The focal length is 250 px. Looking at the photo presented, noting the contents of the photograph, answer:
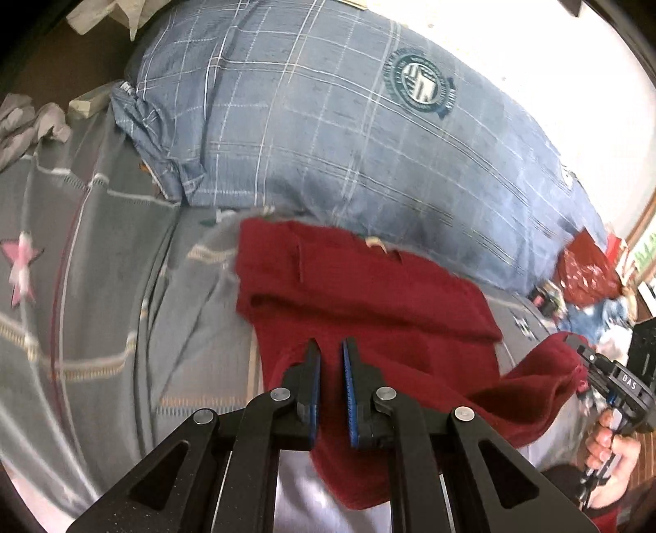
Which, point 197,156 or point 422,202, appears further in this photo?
point 422,202

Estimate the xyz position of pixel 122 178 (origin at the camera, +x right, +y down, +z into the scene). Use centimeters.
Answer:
(-33.4, -15.9, 28.8)

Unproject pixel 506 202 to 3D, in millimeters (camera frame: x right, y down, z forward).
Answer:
(481, -205, 554)

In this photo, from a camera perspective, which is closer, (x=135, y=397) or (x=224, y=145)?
(x=135, y=397)

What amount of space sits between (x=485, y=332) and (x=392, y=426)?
35.2cm

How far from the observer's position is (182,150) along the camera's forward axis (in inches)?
15.48

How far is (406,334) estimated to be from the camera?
284 millimetres

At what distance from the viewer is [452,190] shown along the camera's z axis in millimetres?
523

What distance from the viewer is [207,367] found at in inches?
8.14

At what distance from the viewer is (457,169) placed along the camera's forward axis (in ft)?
1.62

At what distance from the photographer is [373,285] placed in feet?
1.02

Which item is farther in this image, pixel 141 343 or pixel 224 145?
pixel 224 145

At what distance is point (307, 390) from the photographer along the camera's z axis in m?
0.08

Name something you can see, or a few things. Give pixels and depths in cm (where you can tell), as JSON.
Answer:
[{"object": "large blue plaid pillow", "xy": [328, 123], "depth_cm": 39.2}, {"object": "dark red garment", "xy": [369, 295], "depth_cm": 29.6}, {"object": "grey starred bedsheet", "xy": [82, 287]}]

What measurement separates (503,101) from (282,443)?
2.253ft

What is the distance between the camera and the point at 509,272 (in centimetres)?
68.8

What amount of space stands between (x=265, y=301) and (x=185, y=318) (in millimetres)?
90

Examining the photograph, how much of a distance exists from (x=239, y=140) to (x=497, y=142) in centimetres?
57.5
